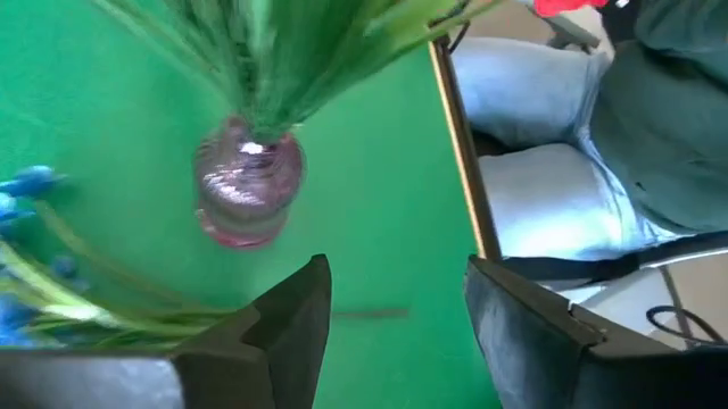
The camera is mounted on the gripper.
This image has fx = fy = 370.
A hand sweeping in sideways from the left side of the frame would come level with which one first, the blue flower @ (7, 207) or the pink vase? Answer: The blue flower.
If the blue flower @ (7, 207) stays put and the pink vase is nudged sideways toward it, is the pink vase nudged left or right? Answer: Left.
